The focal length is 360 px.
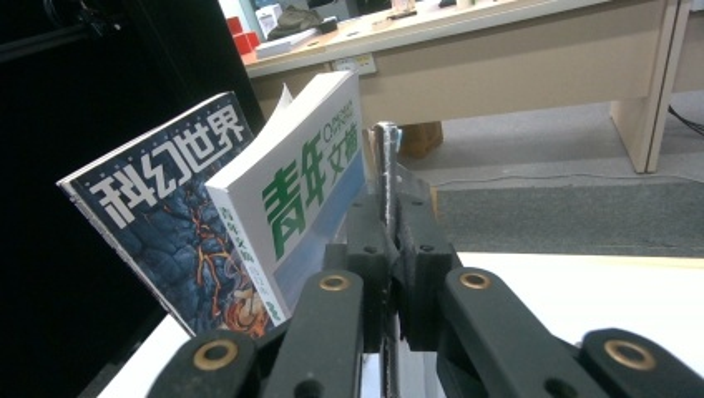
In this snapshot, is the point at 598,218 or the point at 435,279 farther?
the point at 598,218

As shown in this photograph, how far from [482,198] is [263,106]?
3.756 ft

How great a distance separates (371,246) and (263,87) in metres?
1.81

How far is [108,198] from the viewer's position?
0.996 feet

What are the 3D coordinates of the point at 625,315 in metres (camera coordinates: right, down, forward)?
(0.259, 0.111, 0.339)

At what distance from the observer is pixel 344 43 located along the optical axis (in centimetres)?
150.0

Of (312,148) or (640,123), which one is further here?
(640,123)

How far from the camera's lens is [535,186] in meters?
1.56

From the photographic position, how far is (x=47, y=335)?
1.09m

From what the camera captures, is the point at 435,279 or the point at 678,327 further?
the point at 678,327

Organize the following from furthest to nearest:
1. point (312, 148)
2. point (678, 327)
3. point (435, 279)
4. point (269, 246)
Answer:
1. point (678, 327)
2. point (312, 148)
3. point (269, 246)
4. point (435, 279)

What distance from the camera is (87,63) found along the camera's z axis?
1.15 metres

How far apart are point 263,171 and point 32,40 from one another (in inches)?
48.87

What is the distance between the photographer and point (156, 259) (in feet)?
1.10

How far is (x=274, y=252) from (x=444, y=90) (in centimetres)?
141.5

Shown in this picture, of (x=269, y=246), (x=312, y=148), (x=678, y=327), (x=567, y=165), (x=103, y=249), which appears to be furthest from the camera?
(x=567, y=165)

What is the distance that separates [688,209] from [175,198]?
1.60 meters

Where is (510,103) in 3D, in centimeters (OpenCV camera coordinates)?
(64.3, -38.7, 145.5)

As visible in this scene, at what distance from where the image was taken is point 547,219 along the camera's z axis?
1.38 m

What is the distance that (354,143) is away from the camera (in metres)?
0.35

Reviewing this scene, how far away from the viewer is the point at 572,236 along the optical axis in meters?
1.28

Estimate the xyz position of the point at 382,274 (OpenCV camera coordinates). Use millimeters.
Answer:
(7, 17, 79)

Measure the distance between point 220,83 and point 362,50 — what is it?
58.4cm
